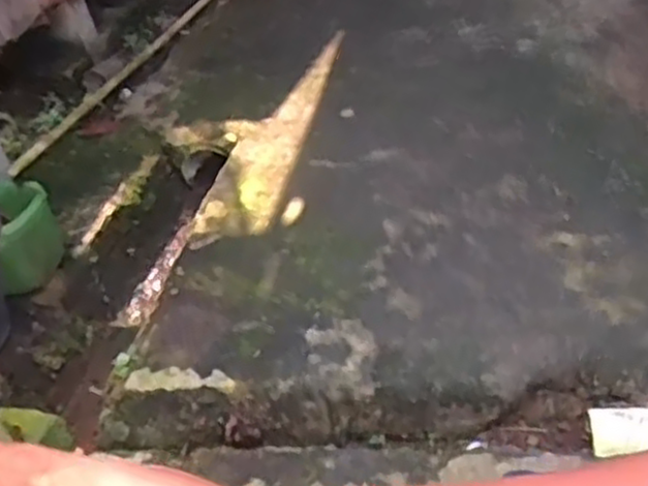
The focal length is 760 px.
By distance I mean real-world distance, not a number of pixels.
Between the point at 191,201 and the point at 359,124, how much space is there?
1.581 ft

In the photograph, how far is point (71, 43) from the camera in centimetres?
218.4

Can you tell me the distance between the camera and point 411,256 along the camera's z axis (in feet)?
4.349

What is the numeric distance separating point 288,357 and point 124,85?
1176mm

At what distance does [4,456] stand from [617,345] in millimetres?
959

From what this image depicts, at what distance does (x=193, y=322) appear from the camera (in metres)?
1.304

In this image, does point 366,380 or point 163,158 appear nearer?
point 366,380

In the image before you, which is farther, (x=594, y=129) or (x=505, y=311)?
(x=594, y=129)

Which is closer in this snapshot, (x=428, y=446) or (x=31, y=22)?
(x=428, y=446)

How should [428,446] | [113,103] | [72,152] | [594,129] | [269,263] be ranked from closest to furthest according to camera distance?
1. [428,446]
2. [269,263]
3. [594,129]
4. [72,152]
5. [113,103]

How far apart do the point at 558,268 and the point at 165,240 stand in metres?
0.937

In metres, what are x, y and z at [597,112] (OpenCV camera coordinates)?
(0.601, -0.287, 1.607)

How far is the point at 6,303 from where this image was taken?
1.367m

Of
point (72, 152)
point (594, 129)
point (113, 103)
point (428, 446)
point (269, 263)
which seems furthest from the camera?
point (113, 103)

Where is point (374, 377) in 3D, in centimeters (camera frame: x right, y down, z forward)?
(7.7, 19.9, 113.5)

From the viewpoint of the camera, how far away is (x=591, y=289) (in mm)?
1183

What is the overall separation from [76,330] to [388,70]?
37.80 inches

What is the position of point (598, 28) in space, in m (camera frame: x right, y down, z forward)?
(0.603, -0.472, 1.602)

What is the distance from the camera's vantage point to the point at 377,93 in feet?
5.863

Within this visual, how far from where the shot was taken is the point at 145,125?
190.8 centimetres

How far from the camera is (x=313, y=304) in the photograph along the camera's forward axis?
127.5 cm

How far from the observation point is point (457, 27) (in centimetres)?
203.0

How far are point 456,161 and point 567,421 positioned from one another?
62.6cm
